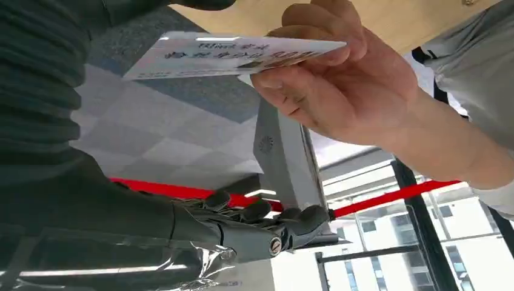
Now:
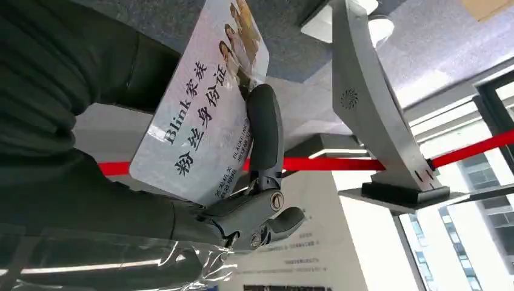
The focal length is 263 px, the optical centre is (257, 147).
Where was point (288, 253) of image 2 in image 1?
out of view
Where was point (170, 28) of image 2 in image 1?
[114, 50]
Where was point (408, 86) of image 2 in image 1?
[338, 143]
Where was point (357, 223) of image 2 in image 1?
[281, 266]
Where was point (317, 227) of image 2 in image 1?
[243, 266]
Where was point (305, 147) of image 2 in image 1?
[243, 184]
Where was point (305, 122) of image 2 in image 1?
[244, 161]
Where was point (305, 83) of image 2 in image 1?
[244, 125]
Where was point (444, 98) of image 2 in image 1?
[368, 159]
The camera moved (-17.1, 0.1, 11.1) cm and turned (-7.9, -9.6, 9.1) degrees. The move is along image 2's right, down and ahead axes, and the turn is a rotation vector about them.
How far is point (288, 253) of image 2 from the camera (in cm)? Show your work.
Same point in image 1: out of view, so can't triangulate
Depth by eye ≈ 358.4 cm
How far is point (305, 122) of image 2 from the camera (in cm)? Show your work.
Same point in image 1: (244, 161)
Lens distortion: small
Without the rotation = (244, 161) rotated by (7.9, 9.6, -9.1) degrees = (288, 123)
Shift in x = 288 − 305 = -17 px
Pixels from centre = 288 − 257 = 31 px
Depth = (focal length × move right − pixels from centre × move ahead) ÷ shift = (263 × (-17.1) − 31 × 11.1) ÷ (-17) = (-4497.3 − 344.1) ÷ (-17) = -4841.4 ÷ (-17) = 284.8 cm
